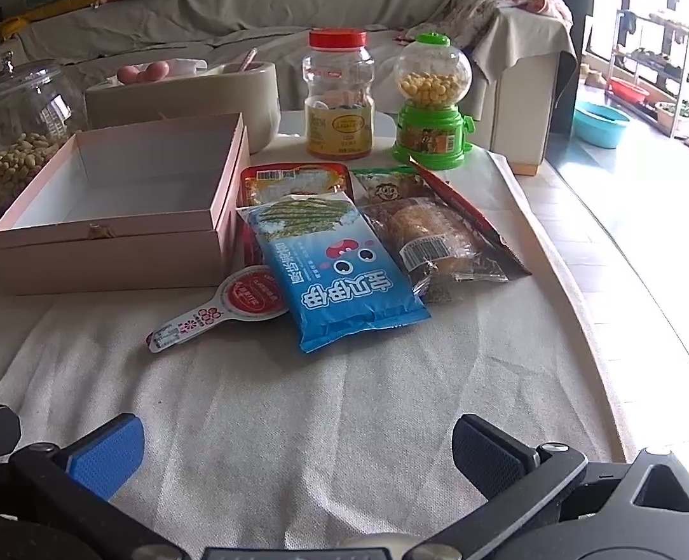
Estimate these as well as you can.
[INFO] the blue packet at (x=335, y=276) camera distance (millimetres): 322
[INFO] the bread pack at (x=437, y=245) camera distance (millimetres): 340
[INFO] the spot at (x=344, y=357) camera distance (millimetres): 301
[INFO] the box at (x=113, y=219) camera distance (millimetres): 314
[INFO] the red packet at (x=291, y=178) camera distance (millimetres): 420
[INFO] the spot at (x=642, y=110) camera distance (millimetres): 2802
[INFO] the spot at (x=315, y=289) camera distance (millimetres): 312
